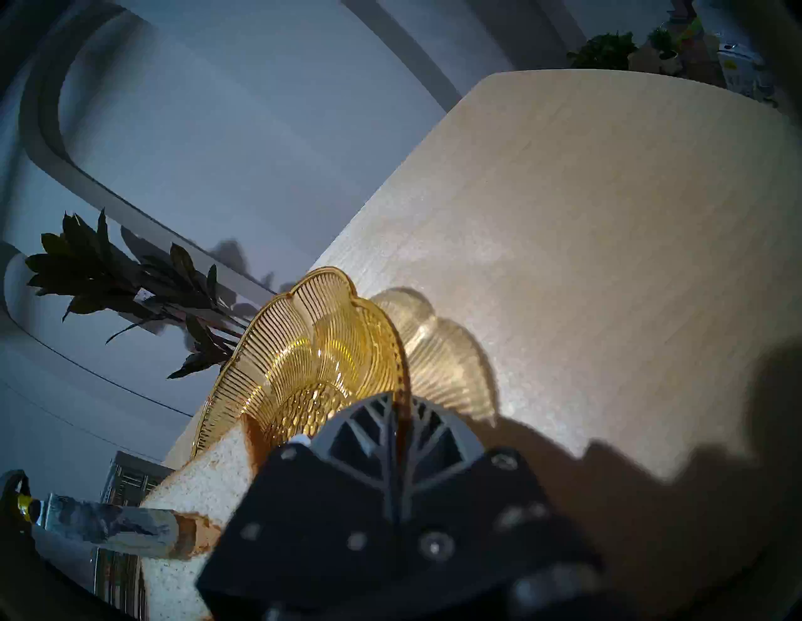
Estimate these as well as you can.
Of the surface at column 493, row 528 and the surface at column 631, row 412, the surface at column 493, row 528 is higher.
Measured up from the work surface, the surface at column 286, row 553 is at 6.3 cm.
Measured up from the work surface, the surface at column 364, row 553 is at 5.2 cm.
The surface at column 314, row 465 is 5.7 cm above the work surface.
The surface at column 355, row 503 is 5.3 cm above the work surface.
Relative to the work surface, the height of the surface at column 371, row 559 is 5.2 cm.
